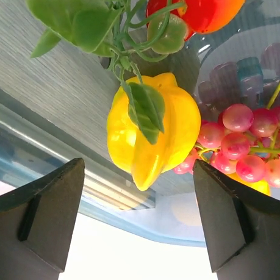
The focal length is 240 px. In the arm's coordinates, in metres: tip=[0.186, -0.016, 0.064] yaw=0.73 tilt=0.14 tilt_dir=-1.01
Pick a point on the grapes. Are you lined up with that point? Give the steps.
Grapes: at (256, 140)
Where the gripper would land: (137, 162)
Offset right in the picture ~ 0.079 m
Offset up in the picture ~ 0.001 m
Picture right, in the arm's axes = (cos(yaw), sin(yaw)) = (cos(0.73), sin(0.73)) = (0.745, 0.667)
Picture up, in the arm's axes = (-sin(yaw), cos(yaw)) = (-0.667, 0.745)
Move = offset right * picture right + offset up * picture up = 0.079 * (0.745, 0.667) + 0.001 * (-0.667, 0.745) = (0.058, 0.053) m
New position = tip + move = (0.186, -0.016) + (0.058, 0.053) = (0.244, 0.037) m
Length of the move = sqrt(0.058**2 + 0.053**2) = 0.079 m
Lined up (within 0.02 m)? 0.079 >= 0.02, so no
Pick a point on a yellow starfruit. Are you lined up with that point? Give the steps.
Yellow starfruit: at (181, 127)
Where the gripper would land: (137, 162)
Offset right in the picture ~ 0.026 m
Offset up in the picture ~ 0.016 m
Picture right, in the arm's axes = (cos(yaw), sin(yaw)) = (cos(0.73), sin(0.73)) = (0.745, 0.667)
Picture up, in the arm's axes = (-sin(yaw), cos(yaw)) = (-0.667, 0.745)
Move = offset right * picture right + offset up * picture up = 0.026 * (0.745, 0.667) + 0.016 * (-0.667, 0.745) = (0.009, 0.029) m
New position = tip + move = (0.186, -0.016) + (0.009, 0.029) = (0.195, 0.013) m
Length of the move = sqrt(0.009**2 + 0.029**2) = 0.030 m
Lined up (within 0.02 m)? 0.030 >= 0.02, so no
